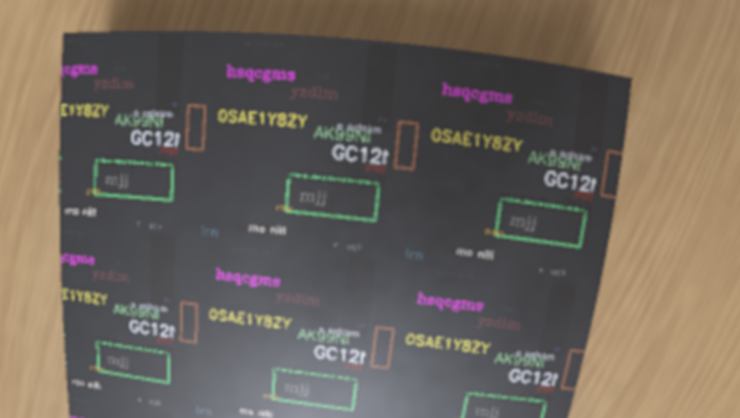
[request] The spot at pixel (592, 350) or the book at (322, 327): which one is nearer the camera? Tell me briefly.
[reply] The closer one is the book at (322, 327).
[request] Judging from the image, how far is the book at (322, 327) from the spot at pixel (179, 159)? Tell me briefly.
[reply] approx 6.0 cm
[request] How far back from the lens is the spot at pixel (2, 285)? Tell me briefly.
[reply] Maybe 20.4 cm.
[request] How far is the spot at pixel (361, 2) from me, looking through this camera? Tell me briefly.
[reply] It's 18.4 cm away.
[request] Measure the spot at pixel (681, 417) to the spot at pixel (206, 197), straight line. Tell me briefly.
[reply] I'd say 17.8 cm.
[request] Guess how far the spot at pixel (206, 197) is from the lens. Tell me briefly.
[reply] It's roughly 16.6 cm from the lens.
